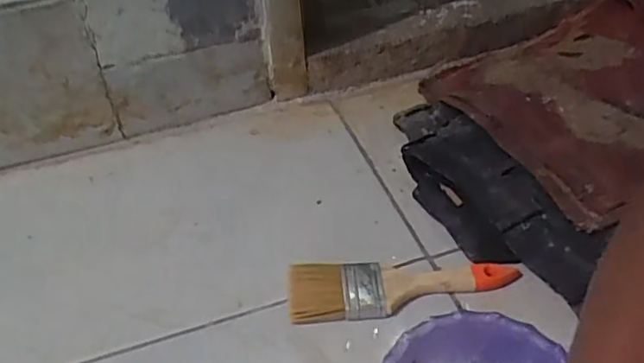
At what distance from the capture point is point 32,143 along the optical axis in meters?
0.63

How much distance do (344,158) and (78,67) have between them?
27.9cm

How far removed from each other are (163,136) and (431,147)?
0.29 m

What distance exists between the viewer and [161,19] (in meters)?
0.59

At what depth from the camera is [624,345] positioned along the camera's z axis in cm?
26.6

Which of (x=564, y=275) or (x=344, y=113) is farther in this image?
(x=344, y=113)

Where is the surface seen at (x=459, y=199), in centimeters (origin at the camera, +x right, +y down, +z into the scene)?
(12.2, 1.6, 53.2)

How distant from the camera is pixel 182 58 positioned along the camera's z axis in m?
0.62

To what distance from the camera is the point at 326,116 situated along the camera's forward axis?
68.1cm

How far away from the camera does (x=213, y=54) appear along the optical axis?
635 mm

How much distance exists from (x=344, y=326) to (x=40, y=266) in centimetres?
27.7

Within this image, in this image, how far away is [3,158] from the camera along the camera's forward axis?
626 millimetres

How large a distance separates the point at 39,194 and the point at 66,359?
0.681 feet

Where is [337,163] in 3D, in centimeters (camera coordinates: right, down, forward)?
(1.6, -1.8, 61.2)

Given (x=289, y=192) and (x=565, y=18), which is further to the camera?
(x=565, y=18)

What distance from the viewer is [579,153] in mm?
552

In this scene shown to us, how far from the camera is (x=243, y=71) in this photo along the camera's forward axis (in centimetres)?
66.0

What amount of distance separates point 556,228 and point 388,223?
0.14 metres

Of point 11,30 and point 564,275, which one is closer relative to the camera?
point 564,275

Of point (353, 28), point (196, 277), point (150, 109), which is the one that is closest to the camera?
point (196, 277)

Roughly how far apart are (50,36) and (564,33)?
0.57m

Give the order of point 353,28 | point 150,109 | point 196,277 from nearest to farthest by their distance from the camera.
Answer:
point 196,277
point 150,109
point 353,28

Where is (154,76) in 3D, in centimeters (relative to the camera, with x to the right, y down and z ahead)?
(-17.3, -10.8, 61.8)
